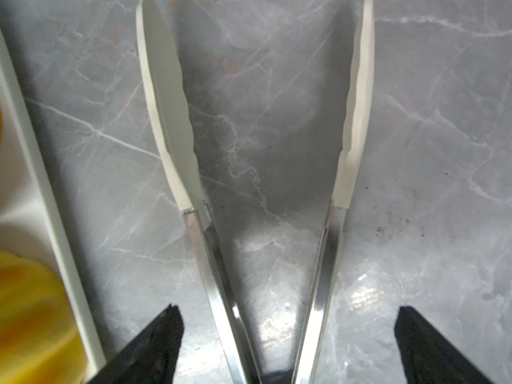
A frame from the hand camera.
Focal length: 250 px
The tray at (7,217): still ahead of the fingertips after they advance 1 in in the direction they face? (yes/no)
yes
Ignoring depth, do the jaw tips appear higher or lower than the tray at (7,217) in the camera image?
lower
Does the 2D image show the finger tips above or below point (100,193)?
below
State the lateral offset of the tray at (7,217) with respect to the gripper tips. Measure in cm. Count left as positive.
+15.1
